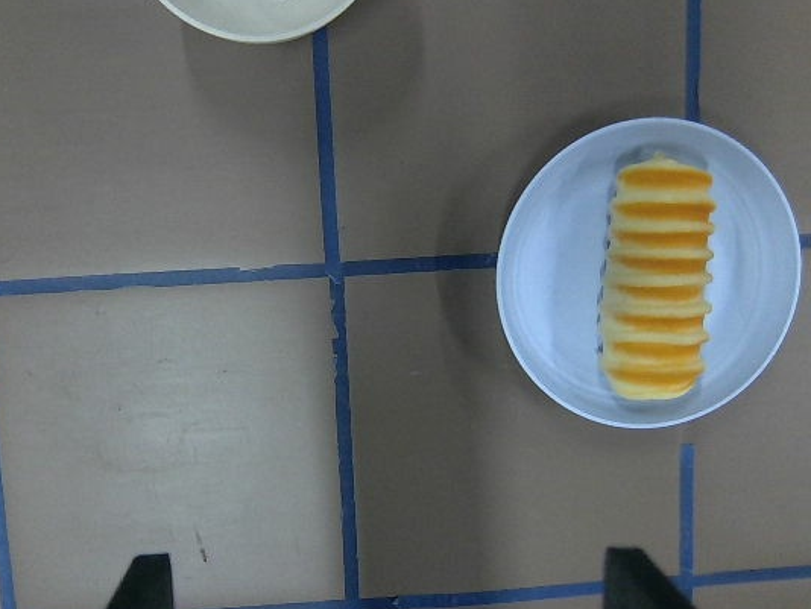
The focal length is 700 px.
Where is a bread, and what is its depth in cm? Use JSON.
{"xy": [653, 306], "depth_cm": 45.0}
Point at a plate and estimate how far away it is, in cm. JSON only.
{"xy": [553, 245], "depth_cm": 47.2}
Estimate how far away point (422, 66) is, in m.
0.456
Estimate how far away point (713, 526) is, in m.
0.502
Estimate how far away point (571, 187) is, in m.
0.465
